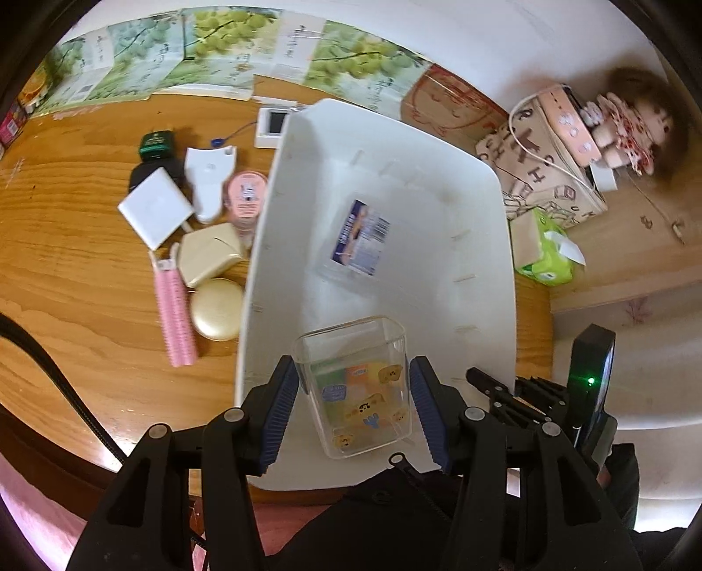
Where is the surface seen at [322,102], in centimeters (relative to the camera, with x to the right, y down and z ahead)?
(-2.7, -17.8, 20.3)

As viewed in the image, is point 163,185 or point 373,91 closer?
point 163,185

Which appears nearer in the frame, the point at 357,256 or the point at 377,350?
the point at 377,350

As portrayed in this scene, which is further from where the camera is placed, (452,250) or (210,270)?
(452,250)

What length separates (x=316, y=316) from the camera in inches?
10.02

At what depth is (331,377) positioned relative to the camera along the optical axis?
0.102m

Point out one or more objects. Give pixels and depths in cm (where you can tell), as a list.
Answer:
- pink tin (246, 195): 23.3 cm
- gold compact (217, 307): 20.8 cm
- clear plastic cup (360, 408)
- pink hair roller (173, 307): 19.0 cm
- white square adapter (153, 206): 17.6 cm
- white bin (259, 245): 16.6 cm

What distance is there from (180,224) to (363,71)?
0.337 m

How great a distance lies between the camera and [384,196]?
308mm

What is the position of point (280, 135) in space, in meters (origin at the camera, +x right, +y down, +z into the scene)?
(-0.077, -0.170, 0.248)

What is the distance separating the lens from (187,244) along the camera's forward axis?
0.199 metres

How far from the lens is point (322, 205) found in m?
0.276

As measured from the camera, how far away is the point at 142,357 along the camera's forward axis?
0.190 metres

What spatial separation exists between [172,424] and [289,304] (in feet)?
0.547

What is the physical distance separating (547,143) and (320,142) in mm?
302

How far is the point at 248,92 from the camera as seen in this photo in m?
0.267

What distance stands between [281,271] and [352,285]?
0.243ft

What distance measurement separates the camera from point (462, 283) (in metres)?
0.310
